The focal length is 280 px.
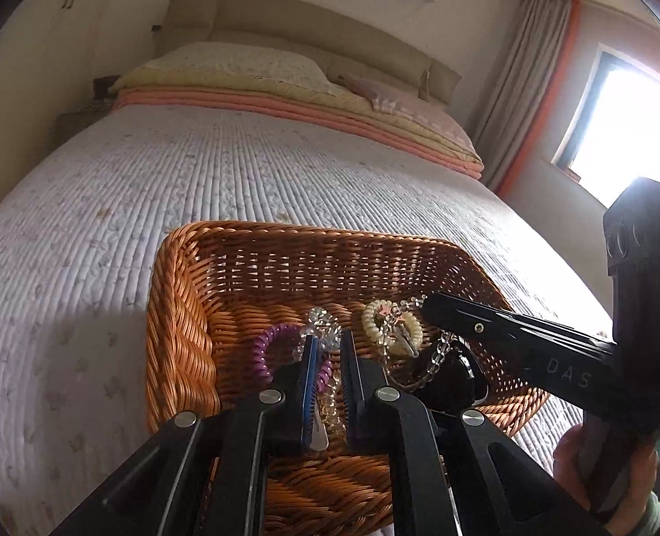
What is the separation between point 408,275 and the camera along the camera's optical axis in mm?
263

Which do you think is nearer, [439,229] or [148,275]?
[148,275]

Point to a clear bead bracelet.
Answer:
(438, 359)

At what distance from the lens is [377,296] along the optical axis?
0.833 feet

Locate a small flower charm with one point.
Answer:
(324, 326)

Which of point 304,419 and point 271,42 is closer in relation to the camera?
point 304,419

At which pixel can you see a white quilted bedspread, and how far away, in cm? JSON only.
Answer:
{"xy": [197, 167], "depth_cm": 37.1}

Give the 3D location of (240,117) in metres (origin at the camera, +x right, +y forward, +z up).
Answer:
(-0.270, 0.710, 0.456)

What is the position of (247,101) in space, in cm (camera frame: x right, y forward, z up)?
(-28.1, 78.7, 57.4)

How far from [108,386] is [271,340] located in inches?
4.68

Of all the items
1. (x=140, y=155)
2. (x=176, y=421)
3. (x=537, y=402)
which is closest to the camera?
(x=176, y=421)

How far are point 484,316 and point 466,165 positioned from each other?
4.727 ft

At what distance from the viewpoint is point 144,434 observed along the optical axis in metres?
0.110

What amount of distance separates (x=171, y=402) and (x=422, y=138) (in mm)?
1304

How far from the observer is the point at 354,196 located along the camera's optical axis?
458 mm

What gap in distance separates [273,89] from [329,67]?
0.663 metres

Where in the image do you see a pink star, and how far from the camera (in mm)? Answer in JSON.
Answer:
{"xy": [386, 313], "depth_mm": 212}

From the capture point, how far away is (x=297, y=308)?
21.4 cm

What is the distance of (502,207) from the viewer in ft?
3.522

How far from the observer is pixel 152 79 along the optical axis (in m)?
0.611

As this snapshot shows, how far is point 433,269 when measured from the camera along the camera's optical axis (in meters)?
0.278

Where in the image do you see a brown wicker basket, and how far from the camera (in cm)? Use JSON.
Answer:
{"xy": [184, 319], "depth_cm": 12.8}

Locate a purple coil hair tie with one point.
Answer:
(264, 350)
